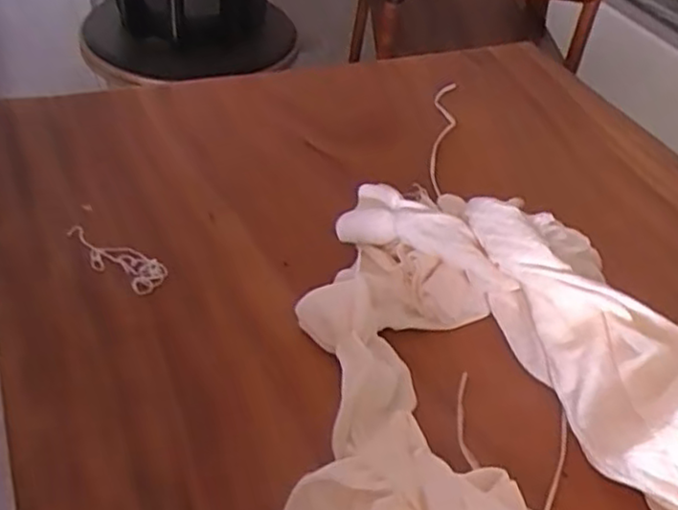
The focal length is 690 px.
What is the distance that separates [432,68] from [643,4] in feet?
3.464

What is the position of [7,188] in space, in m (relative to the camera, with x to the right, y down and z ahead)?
(-0.323, -0.065, 0.669)

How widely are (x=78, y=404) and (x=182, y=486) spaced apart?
4.53 inches

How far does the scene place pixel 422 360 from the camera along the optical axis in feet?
1.917

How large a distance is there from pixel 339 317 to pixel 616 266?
327 mm

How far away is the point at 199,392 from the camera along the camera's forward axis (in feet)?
1.712

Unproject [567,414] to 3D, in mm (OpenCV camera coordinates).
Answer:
(179, 125, 538)

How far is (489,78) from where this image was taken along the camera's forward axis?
0.935m

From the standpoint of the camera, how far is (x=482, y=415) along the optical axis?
0.548m

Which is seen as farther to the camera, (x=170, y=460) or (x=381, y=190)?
(x=381, y=190)

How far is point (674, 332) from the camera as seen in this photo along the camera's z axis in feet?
1.772

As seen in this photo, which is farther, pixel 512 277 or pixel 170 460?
pixel 512 277

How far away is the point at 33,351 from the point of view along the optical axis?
53.8cm

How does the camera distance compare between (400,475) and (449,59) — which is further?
(449,59)

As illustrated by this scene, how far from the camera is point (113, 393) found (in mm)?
520

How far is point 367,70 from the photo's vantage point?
962mm

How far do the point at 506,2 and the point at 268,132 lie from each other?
99.3cm

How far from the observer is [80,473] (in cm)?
46.2

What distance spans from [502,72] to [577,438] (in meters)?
0.571

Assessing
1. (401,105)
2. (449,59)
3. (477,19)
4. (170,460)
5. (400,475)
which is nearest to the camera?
(400,475)

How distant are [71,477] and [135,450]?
1.74 inches

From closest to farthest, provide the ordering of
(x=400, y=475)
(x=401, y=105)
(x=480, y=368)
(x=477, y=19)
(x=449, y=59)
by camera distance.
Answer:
(x=400, y=475) → (x=480, y=368) → (x=401, y=105) → (x=449, y=59) → (x=477, y=19)

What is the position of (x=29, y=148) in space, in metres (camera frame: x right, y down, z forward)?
(-0.320, -0.110, 0.710)
